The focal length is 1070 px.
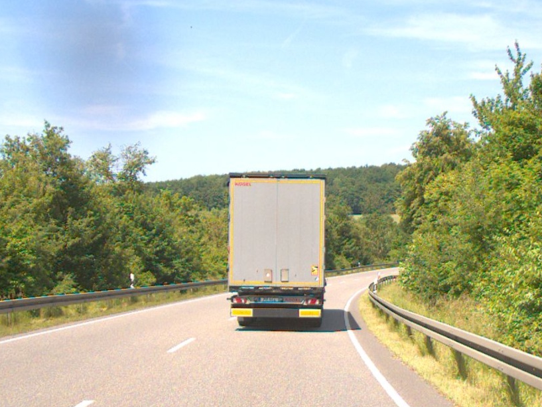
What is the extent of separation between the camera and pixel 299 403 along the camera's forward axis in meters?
12.7

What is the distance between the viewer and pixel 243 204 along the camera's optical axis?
27220 millimetres

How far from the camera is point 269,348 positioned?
21.8m

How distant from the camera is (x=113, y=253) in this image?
4899 centimetres

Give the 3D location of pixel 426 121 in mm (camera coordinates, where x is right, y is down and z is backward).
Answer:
(10514, -5273, -72503)

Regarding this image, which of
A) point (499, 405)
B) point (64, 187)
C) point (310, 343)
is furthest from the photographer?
point (64, 187)

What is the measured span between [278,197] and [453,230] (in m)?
10.4

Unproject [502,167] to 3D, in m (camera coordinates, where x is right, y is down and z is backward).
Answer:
(7.94, -1.16, -36.65)

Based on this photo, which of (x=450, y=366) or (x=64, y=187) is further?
(x=64, y=187)

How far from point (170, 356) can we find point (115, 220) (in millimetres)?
30883

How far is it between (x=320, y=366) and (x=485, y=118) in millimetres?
26145

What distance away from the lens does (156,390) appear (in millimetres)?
13878

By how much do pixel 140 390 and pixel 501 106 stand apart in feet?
94.8

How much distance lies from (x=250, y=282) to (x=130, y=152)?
135ft

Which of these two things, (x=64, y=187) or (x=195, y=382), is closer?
(x=195, y=382)

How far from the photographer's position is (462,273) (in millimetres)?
34645

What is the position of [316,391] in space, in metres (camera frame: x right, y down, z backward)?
(0.59, 2.35, -13.91)

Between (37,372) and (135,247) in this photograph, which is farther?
(135,247)

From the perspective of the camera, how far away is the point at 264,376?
16027 millimetres

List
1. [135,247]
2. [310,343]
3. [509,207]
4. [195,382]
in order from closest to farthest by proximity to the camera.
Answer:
[195,382] → [310,343] → [509,207] → [135,247]

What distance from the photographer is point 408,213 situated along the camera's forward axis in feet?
240

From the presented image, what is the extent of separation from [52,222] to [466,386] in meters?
30.4

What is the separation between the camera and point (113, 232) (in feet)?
160
